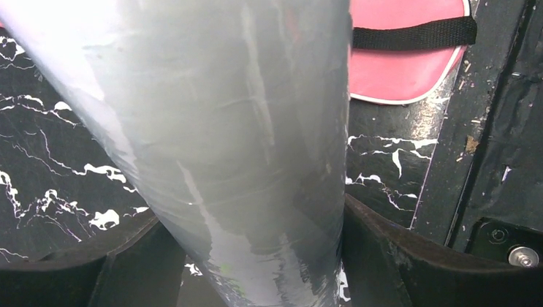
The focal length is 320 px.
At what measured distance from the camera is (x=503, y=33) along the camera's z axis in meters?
0.243

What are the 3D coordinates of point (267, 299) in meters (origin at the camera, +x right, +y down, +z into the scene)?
(-0.001, 0.054, 0.115)

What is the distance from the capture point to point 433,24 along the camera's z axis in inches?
8.81

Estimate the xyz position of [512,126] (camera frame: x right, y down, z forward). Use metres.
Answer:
(0.188, -0.021, 0.246)

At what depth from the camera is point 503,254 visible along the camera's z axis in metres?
0.247

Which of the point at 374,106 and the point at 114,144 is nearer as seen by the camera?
the point at 114,144

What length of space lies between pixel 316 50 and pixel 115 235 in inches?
2.97

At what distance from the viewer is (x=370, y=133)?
26.6 centimetres

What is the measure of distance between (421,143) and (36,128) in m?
0.393

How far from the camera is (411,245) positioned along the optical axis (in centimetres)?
8.4

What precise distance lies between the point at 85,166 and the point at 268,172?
1.076 ft

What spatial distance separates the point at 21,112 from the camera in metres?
0.348

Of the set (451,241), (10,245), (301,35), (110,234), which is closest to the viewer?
(301,35)

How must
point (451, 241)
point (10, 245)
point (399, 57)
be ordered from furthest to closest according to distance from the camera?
point (10, 245) > point (451, 241) > point (399, 57)

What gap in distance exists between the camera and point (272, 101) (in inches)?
2.46

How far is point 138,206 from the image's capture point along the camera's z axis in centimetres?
32.4

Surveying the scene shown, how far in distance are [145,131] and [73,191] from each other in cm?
34.4

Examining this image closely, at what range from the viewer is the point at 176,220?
8.8 cm

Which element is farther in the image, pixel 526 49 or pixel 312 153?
pixel 526 49

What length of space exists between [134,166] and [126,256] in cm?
2.6

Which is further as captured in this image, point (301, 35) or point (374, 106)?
point (374, 106)

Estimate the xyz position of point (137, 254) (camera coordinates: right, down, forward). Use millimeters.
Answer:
(-37, 28, 85)

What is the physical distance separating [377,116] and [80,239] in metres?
0.336
